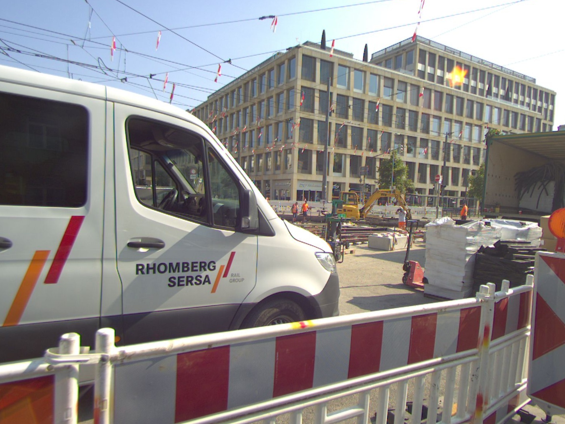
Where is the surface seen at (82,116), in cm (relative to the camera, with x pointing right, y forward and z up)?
(-128, 246, 59)

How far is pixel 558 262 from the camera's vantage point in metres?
2.52

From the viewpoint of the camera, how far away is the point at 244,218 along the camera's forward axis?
9.59ft

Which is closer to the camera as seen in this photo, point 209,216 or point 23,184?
point 23,184

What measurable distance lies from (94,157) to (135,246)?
2.01 feet

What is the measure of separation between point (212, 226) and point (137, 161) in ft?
2.30

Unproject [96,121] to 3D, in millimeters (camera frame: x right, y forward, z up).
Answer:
(-1218, 2518, 567)

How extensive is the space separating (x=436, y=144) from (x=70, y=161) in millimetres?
64870

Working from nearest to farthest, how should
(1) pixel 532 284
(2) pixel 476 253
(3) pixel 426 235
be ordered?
(1) pixel 532 284
(2) pixel 476 253
(3) pixel 426 235

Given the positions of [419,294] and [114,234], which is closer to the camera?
[114,234]

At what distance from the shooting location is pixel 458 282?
5923mm

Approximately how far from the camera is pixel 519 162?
47.9ft

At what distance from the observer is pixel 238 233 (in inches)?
120

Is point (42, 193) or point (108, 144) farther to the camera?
point (108, 144)

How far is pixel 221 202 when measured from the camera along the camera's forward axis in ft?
9.93

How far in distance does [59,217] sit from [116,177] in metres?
0.42

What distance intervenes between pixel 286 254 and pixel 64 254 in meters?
1.67

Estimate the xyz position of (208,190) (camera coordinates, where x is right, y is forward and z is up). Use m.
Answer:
(-0.57, 2.94, 0.16)

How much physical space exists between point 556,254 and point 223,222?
8.09 ft

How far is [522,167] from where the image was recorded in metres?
14.8

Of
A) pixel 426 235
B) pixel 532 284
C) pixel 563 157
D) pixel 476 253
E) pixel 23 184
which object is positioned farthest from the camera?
pixel 563 157

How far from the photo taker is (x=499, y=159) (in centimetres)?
1323

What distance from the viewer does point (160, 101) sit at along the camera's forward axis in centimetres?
272
